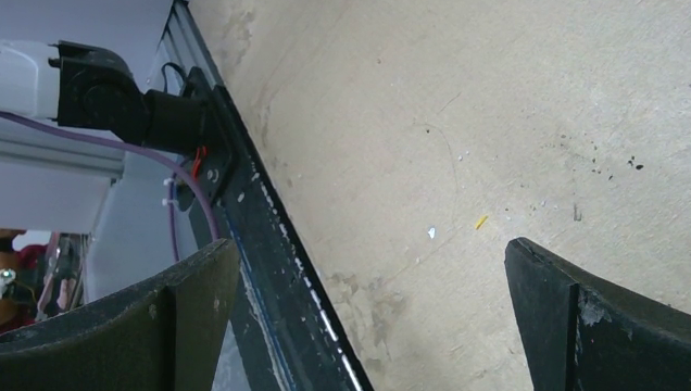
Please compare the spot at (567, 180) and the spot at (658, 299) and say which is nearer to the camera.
The spot at (658, 299) is the nearer one.
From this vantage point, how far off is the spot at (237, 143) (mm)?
The depth is 470 millimeters.
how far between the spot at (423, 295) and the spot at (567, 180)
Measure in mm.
Somewhere around 101 millimeters.
